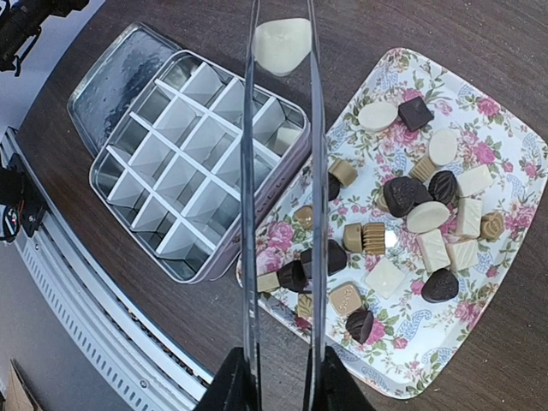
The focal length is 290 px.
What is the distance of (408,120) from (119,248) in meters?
0.347

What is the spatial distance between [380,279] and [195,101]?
0.233 metres

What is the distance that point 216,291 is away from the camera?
0.917 feet

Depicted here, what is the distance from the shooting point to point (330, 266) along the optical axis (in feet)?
0.751

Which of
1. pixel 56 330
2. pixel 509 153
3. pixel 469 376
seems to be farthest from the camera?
pixel 56 330

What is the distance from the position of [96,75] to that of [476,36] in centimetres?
55.4

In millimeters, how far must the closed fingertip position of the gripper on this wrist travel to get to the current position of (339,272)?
167

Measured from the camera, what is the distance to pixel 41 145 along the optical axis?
39.4cm

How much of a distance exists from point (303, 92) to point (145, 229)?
0.717 feet

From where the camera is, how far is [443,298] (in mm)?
212

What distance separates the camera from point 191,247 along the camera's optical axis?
0.283 metres

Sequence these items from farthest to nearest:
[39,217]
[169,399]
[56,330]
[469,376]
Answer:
[39,217] → [56,330] → [169,399] → [469,376]

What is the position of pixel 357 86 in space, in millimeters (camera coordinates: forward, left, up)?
(284, -84, 124)

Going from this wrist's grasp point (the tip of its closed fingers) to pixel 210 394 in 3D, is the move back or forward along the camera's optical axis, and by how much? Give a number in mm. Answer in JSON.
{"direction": "back", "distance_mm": 29}

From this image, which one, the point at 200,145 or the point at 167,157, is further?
the point at 167,157

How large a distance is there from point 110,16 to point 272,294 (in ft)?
1.866

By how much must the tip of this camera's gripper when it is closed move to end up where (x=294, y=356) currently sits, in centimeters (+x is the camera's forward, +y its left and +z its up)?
(16.0, -1.4, -9.2)

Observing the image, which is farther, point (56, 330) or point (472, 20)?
point (56, 330)

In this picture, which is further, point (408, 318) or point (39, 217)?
point (39, 217)

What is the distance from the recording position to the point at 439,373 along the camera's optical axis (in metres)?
0.217

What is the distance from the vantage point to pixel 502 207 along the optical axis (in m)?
0.225

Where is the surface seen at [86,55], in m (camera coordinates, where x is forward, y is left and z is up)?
(0.409, 0.354, 0.273)

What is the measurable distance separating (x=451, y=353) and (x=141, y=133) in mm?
382

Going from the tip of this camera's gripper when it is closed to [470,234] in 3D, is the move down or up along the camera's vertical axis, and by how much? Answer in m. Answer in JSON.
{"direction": "up", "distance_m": 0.027}

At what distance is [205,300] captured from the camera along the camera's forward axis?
28.0 centimetres

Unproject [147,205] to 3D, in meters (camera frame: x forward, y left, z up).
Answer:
(0.256, 0.123, -0.003)

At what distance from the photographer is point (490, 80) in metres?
0.251
